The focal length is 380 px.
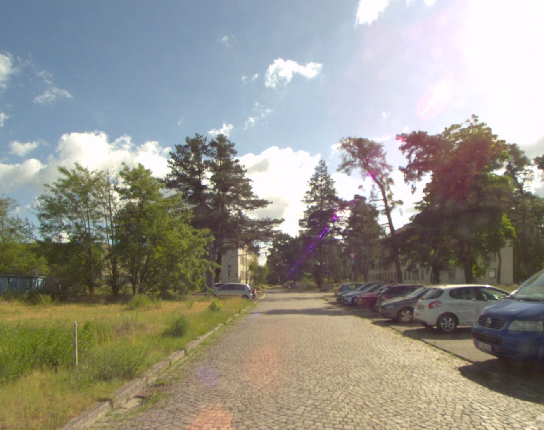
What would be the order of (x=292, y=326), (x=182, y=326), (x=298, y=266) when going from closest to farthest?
(x=182, y=326) < (x=292, y=326) < (x=298, y=266)

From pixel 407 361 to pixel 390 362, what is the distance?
400 millimetres

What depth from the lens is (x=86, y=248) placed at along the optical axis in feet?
85.1

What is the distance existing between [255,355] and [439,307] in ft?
20.4

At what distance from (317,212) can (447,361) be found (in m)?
65.0

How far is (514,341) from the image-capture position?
6.03 meters

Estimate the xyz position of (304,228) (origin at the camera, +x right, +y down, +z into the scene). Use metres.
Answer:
(6.20, 2.73, 71.62)

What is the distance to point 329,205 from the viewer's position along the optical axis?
7135cm

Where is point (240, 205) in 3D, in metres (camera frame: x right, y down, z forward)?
(-3.92, -0.94, 48.29)

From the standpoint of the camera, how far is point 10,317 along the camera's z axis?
15.9 metres

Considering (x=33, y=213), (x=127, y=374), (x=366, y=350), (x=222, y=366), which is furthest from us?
(x=33, y=213)

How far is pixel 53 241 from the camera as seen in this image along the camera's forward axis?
27.7 meters

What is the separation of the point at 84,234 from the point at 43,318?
11.3 metres

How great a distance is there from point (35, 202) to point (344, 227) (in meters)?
57.2

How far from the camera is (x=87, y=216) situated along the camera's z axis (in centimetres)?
2913

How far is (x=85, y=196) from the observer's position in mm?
27867

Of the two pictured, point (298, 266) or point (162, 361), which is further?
point (298, 266)

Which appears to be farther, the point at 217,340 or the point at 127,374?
the point at 217,340

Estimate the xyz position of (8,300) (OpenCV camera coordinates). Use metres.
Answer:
(-14.62, 4.78, 20.70)

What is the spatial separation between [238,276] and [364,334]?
219 feet

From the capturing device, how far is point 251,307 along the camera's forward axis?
2436 cm

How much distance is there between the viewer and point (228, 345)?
9679mm
